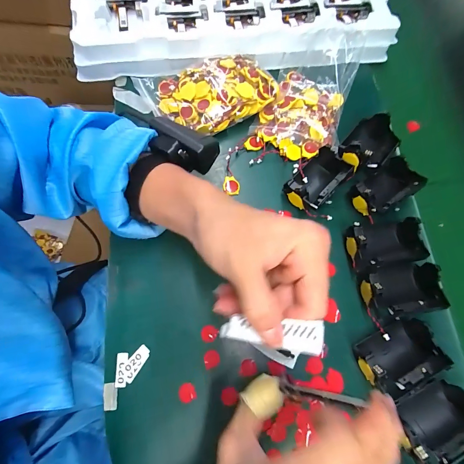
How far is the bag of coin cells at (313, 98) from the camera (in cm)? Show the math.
Edges: (345, 36), (307, 159)
Real size ≈ 16.4 cm
Size in pixels = √((345 - 307)² + (159 - 36)²) = 129 px
Focal length ≈ 280 px
Distance from the camera = focal length × real size / size in pixels = 280 × 16.4 / 129 = 35.6 cm
